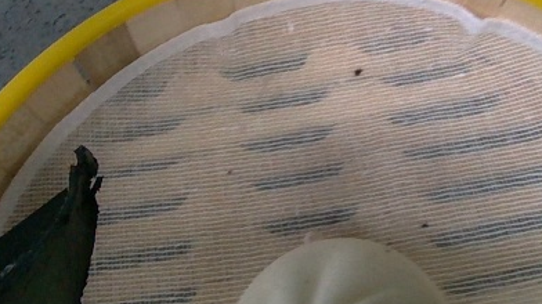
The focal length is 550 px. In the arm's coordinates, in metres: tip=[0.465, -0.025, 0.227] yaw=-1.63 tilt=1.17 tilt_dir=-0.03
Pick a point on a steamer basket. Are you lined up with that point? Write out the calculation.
Steamer basket: pixel (400, 97)
Where the gripper would land if lowered vertically: (315, 261)
Offset right in the image ≈ 0.030 m
Offset up in the image ≈ 0.062 m
Image right, in the arm's axes = (cos(yaw), sin(yaw)) = (cos(-1.63), sin(-1.63)) = (-0.059, -0.998)
Image up, in the arm's axes = (-sin(yaw), cos(yaw)) = (0.998, -0.059)
Move = offset right × image right + offset up × image up = 0.030 × (-0.059, -0.998) + 0.062 × (0.998, -0.059) = (0.060, -0.034) m
Target = tip + move = (0.465, -0.025) + (0.060, -0.034) = (0.525, -0.059) m
Distance to move = √(0.060² + (-0.034)²) = 0.069 m
Lined up (within 0.02 m)? 0.069 ≥ 0.02, so no
